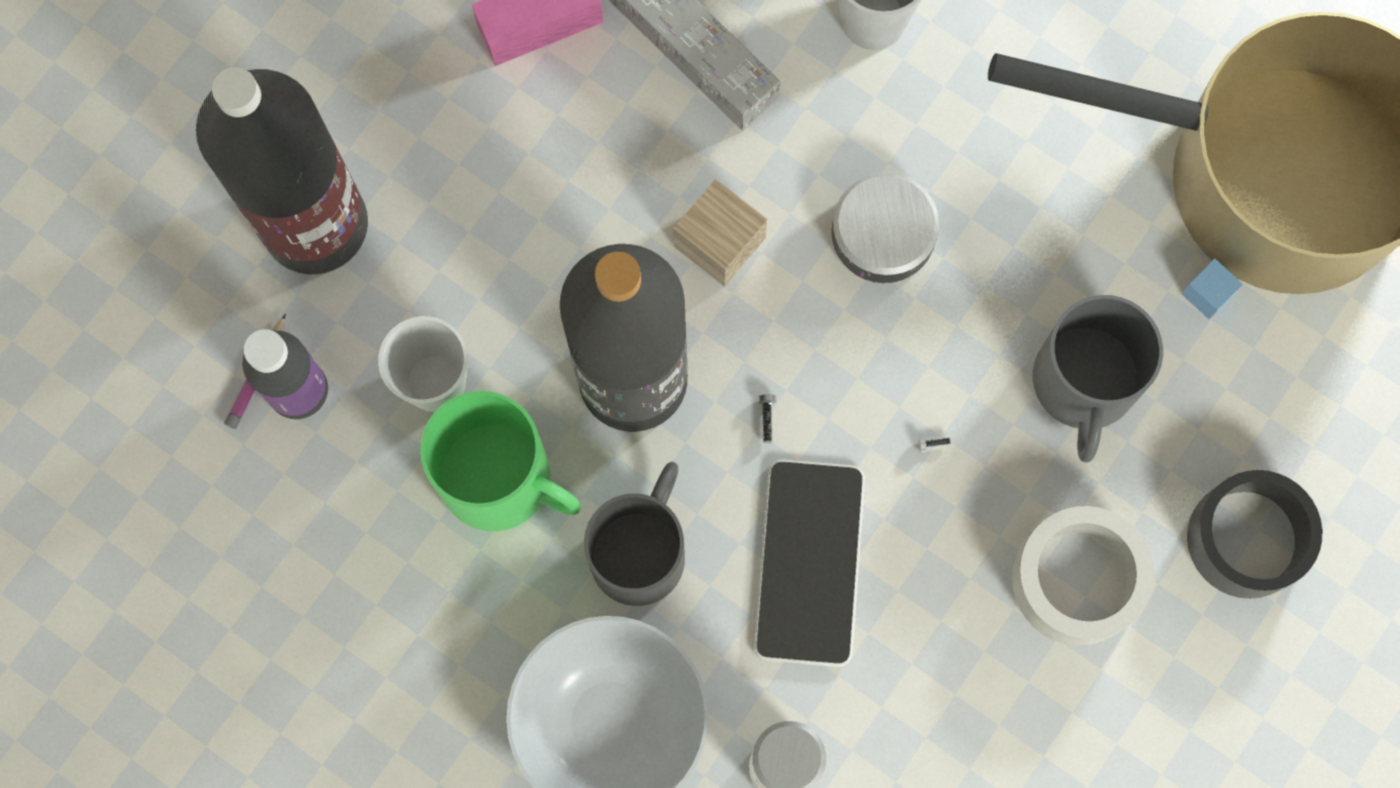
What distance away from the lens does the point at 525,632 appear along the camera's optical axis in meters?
1.714

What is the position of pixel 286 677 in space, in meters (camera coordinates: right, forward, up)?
(-0.323, 1.707, -0.221)

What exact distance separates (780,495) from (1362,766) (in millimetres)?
496

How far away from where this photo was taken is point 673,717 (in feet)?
5.536

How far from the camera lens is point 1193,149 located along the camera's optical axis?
5.604 feet

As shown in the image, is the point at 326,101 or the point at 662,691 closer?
the point at 662,691

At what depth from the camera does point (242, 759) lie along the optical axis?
5.557 ft

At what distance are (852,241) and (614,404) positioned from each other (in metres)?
0.245

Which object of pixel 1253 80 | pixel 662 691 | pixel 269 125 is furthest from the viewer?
pixel 1253 80

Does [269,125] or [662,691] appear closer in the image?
[269,125]

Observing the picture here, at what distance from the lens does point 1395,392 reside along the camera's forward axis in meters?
1.754

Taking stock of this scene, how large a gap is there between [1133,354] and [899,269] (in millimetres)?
200

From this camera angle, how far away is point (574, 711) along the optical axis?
169.7 cm

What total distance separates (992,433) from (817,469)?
0.473 ft

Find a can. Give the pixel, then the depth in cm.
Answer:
[885,228], 174.9 cm

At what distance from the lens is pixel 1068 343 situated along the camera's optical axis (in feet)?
5.773

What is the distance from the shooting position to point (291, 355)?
164.6 cm

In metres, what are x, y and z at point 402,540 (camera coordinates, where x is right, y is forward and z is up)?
(-0.235, 1.731, -0.116)
